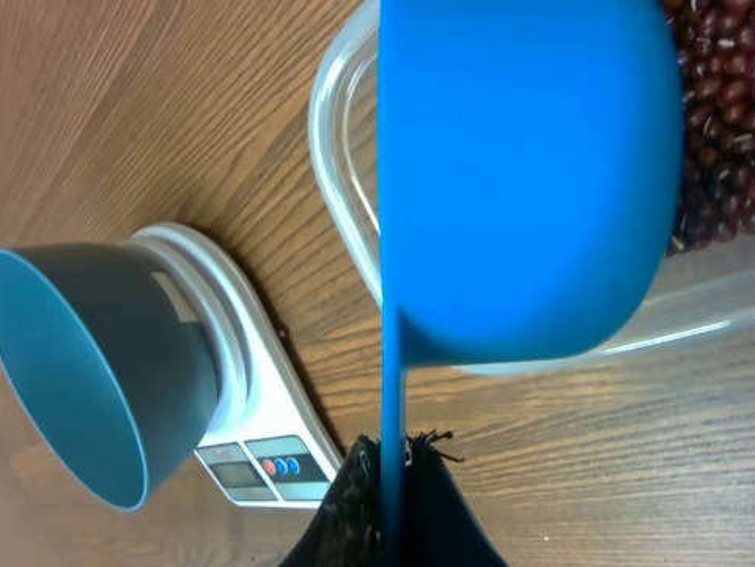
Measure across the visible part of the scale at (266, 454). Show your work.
Actual size: about 21.8 cm
Edge pixels: (149, 227), (295, 508)
Apparent size = sqrt((295 - 149)^2 + (508 - 227)^2) = 317 px
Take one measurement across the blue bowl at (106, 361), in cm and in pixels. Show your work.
Actual size: about 13.8 cm
Edge pixels: (28, 249), (180, 464)
Apparent size = sqrt((180 - 28)^2 + (464 - 249)^2) = 263 px
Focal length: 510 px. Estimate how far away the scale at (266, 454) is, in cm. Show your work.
Distance from the camera = focal length * actual size / apparent size = 510 * 21.8 / 317 = 35.1 cm
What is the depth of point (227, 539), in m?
0.481
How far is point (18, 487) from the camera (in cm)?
87.5
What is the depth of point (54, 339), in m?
0.351
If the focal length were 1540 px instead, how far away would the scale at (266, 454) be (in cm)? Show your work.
Distance from the camera = focal length * actual size / apparent size = 1540 * 21.8 / 317 = 105.9 cm
